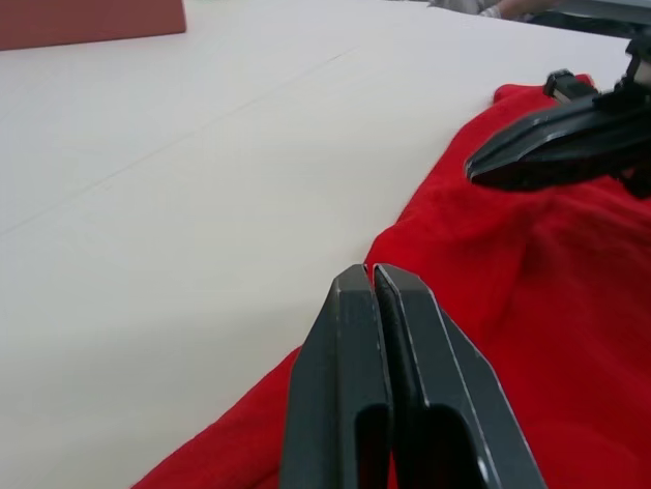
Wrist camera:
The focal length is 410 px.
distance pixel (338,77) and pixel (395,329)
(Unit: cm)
36.9 cm.
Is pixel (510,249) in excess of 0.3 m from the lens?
No.
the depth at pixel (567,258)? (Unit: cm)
17.2 cm.
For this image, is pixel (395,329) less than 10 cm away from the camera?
Yes.
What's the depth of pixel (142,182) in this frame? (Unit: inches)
9.6 in.
